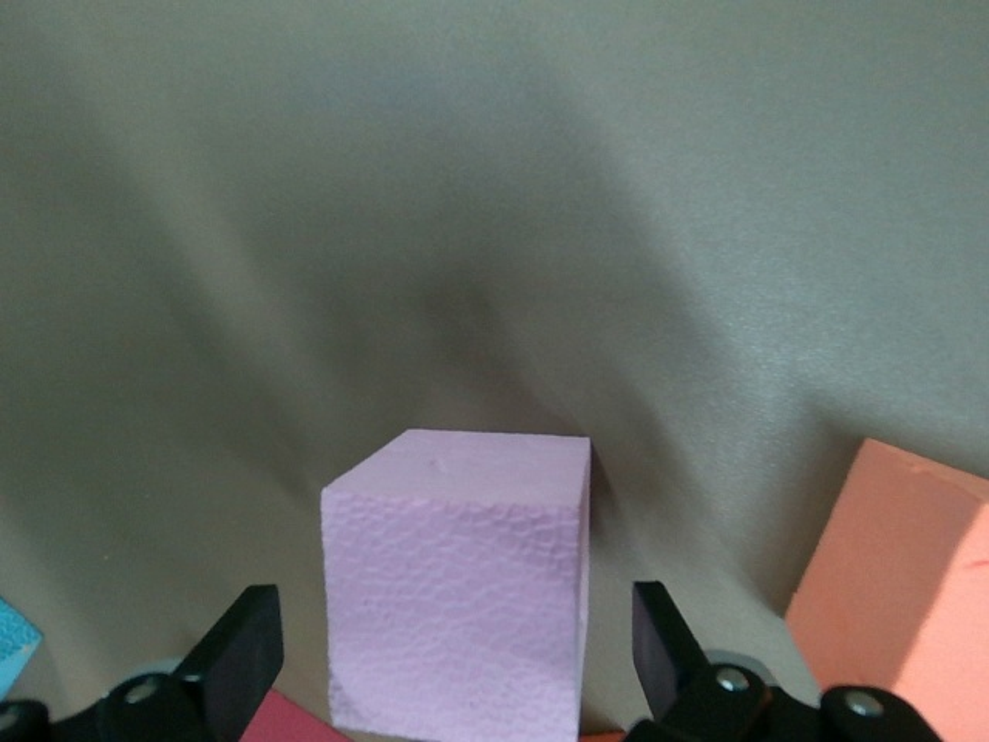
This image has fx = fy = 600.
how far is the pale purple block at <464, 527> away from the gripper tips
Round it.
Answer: 2 in from the fingertips.
